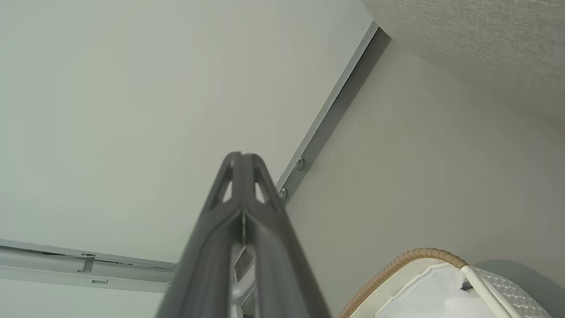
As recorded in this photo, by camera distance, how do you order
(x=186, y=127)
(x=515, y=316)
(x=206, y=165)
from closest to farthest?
(x=515, y=316) → (x=186, y=127) → (x=206, y=165)

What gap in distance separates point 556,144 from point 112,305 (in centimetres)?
85.6

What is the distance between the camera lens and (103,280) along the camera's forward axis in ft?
2.372

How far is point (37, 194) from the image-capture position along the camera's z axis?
655mm

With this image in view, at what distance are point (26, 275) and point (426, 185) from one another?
84.8cm

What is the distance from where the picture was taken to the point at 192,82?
62.8 centimetres

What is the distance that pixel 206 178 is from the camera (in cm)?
77.9

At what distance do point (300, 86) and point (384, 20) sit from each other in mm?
373

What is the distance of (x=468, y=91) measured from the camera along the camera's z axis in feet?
1.816

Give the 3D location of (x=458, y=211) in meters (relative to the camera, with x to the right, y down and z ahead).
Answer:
(0.266, 0.079, 0.529)

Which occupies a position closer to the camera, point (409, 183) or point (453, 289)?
point (453, 289)

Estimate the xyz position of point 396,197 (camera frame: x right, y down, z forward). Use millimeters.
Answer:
(208, 71, 632)

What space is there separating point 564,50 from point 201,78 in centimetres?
56.0

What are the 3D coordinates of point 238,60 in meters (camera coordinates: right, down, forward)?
(-0.090, -0.203, 0.631)

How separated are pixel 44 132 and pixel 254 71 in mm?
462

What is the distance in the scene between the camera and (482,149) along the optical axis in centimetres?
51.7

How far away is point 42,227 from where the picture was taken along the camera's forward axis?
0.709 meters

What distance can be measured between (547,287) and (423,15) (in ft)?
1.192

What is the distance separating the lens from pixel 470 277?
0.340 meters

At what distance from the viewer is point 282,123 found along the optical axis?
752mm

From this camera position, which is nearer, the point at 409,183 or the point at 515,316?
the point at 515,316

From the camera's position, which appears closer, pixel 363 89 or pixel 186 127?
pixel 186 127

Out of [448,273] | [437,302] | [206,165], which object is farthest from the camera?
[206,165]
